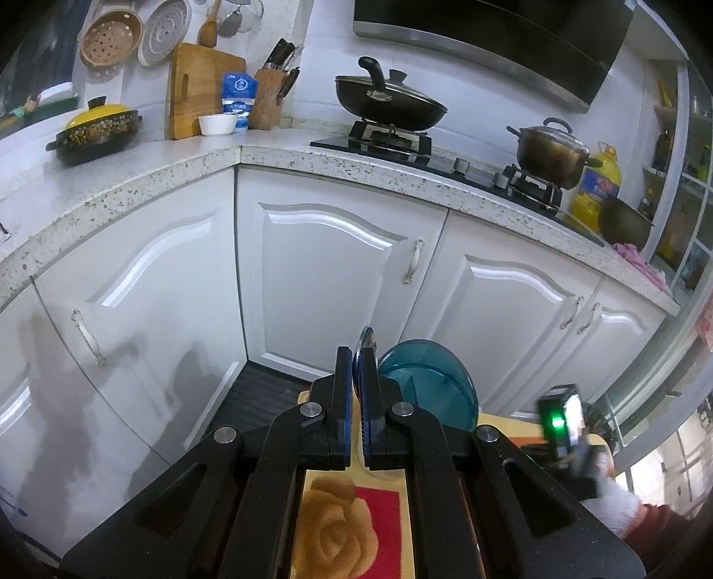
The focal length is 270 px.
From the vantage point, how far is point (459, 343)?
0.66 metres

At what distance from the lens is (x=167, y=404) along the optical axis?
0.45m

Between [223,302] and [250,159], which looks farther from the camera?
[223,302]

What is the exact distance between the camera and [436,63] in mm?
701

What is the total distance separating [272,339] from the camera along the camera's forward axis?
798 mm

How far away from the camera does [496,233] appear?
18.91 inches

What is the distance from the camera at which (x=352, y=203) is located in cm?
51.3

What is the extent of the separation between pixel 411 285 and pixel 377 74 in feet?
1.47

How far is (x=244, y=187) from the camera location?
535mm

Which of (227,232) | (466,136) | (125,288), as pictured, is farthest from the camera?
(466,136)

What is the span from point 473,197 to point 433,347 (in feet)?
1.00

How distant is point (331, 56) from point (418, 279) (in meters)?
0.90

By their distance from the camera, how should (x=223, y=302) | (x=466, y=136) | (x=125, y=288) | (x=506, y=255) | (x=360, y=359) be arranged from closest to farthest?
(x=360, y=359) < (x=125, y=288) < (x=506, y=255) < (x=223, y=302) < (x=466, y=136)

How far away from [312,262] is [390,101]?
422 mm

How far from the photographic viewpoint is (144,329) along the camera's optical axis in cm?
36.2

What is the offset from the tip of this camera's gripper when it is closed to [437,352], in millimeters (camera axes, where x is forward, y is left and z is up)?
(145, -89, -30)

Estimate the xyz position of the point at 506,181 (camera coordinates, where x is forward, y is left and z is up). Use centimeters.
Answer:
(50.6, -34.0, 24.4)

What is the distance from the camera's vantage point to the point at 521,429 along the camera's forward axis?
0.35m

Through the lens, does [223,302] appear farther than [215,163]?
Yes

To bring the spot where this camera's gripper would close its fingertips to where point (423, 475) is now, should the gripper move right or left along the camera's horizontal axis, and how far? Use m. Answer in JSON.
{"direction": "right", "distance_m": 0.018}

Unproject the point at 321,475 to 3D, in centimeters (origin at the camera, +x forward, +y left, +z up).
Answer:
(26.9, 3.6, -21.7)

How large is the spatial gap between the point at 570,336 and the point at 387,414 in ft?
2.51

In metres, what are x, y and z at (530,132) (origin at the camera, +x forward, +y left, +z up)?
(0.540, -0.488, 0.434)

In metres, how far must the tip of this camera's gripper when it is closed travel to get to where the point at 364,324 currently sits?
0.56

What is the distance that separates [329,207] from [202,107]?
0.50m

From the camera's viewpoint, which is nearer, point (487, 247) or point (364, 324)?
point (487, 247)

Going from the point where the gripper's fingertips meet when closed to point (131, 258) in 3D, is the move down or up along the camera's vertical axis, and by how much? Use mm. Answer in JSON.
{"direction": "up", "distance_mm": 82}
